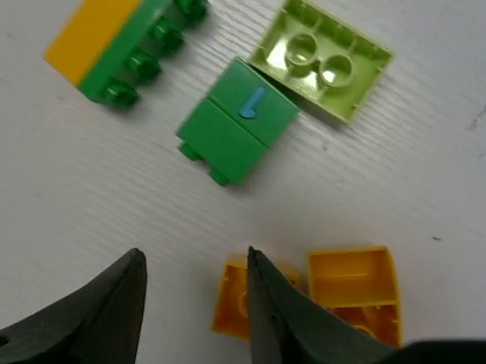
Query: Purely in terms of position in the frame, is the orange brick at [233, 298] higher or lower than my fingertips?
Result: Lower.
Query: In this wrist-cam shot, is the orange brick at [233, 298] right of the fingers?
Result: Yes.
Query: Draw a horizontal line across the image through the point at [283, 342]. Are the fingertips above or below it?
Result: Above.
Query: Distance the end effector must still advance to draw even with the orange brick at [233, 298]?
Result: Approx. 0.014 m.
